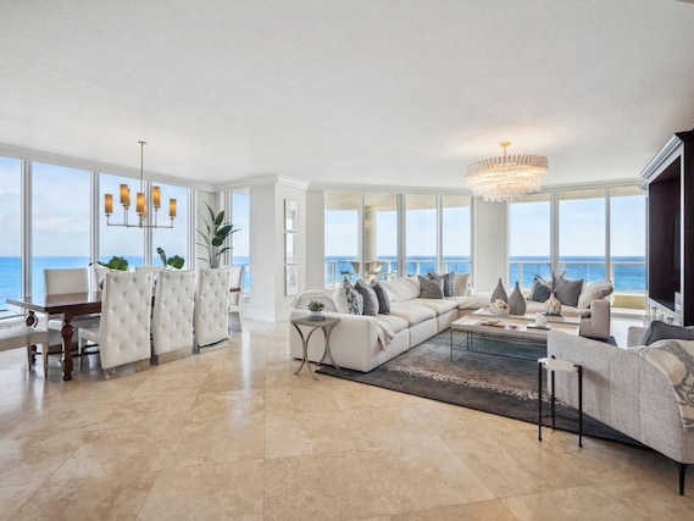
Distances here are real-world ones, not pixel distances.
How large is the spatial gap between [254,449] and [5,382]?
2993 millimetres

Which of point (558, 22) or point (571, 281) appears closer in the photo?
point (558, 22)

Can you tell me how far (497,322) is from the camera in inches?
175

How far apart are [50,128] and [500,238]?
26.4 ft

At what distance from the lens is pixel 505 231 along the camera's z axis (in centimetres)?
814

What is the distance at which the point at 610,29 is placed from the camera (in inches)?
87.8

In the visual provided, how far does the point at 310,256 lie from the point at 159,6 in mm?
5617

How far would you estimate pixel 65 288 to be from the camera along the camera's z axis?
452 cm

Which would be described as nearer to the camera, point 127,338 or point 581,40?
point 581,40

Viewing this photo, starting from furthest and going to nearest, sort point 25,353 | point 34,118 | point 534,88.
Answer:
point 25,353 → point 34,118 → point 534,88

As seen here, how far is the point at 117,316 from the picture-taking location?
3657 mm

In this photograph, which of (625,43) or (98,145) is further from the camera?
(98,145)

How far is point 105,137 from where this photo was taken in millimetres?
4337

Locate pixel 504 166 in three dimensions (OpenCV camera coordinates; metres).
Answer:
(1.80, -1.07, 4.16)

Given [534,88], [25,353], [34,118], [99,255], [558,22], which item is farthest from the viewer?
[99,255]

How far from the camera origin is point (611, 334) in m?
5.52

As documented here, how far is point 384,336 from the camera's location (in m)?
4.03

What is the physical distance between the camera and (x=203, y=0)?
194 centimetres

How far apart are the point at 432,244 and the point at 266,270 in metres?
3.87

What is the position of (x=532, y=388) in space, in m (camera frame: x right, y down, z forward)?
(1.72, 1.19, 3.38)

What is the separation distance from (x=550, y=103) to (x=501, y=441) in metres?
2.93

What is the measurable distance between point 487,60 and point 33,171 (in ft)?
19.6

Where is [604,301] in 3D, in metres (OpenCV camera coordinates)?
(3.24, 0.52, 4.60)
